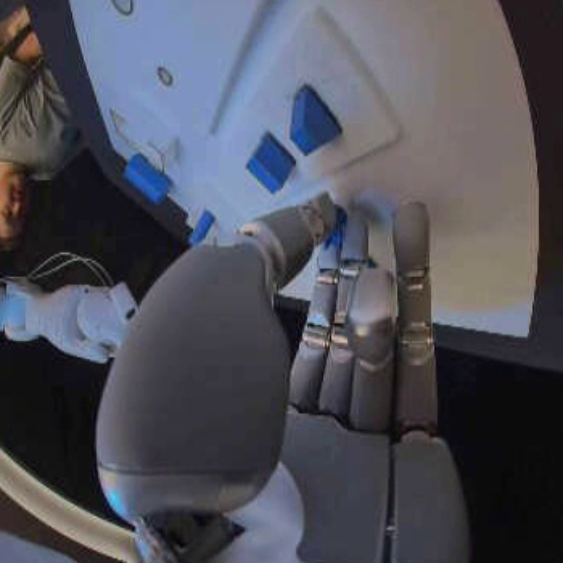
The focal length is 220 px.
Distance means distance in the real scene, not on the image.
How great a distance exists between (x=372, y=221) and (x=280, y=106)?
0.08m

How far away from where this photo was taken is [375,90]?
2.81 inches

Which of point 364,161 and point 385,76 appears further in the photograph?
point 364,161

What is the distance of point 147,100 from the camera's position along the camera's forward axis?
135mm

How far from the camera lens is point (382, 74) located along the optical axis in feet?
0.22

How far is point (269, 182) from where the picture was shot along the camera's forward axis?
118mm

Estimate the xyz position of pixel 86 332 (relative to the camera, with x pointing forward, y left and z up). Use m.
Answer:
(0.291, 0.347, -0.072)

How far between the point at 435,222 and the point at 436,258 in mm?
28

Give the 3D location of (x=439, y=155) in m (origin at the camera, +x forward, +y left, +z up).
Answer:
(0.077, -0.071, 0.045)

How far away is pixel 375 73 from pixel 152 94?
156 millimetres

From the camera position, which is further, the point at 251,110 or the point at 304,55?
the point at 251,110

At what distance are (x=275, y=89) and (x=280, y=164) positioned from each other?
3.3 cm

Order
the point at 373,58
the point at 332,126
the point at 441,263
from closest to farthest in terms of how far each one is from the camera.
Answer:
the point at 373,58, the point at 332,126, the point at 441,263

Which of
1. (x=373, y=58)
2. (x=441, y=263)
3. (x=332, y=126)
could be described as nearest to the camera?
(x=373, y=58)

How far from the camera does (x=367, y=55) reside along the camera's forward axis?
0.207ft

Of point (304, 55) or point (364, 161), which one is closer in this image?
point (304, 55)

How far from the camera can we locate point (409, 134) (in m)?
0.08

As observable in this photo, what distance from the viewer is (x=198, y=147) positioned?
16.7 centimetres

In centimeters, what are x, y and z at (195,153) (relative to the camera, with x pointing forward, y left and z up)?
(17.6, 7.7, 9.3)

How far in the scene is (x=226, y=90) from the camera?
10.3 cm

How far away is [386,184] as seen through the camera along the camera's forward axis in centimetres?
10.7

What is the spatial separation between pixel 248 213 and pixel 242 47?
143 millimetres

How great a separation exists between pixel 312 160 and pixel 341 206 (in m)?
0.04
